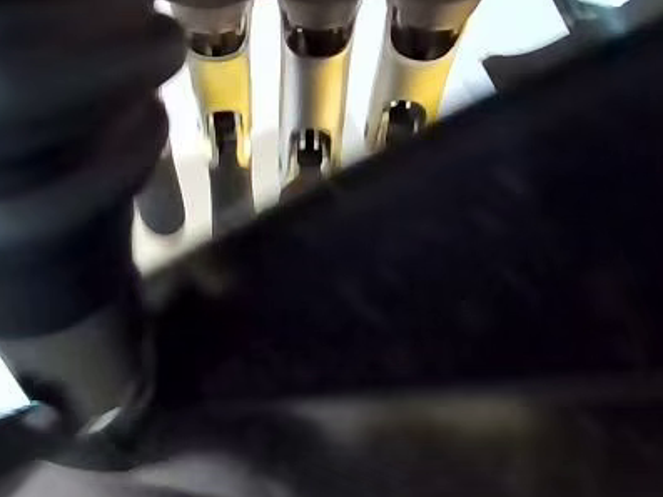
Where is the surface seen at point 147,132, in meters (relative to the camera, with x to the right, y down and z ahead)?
(-0.027, -0.017, 0.075)

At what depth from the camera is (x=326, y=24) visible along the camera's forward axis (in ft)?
0.391

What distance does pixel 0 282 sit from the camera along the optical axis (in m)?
0.077

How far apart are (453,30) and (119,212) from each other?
3.10 inches

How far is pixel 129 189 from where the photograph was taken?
0.077 m

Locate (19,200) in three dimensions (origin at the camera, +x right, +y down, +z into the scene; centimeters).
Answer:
(-4.2, -0.6, 6.8)

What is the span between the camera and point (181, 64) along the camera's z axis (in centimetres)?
7.4

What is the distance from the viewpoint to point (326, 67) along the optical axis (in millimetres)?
136

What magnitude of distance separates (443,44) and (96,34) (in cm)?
8.4

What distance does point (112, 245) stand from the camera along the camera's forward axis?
0.083 m

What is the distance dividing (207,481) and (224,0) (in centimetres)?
10.5

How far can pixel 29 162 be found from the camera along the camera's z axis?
64 mm

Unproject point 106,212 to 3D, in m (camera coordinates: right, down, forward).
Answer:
(-0.034, -0.005, 0.076)

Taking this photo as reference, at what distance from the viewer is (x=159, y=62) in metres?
0.068

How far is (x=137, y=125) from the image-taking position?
73mm
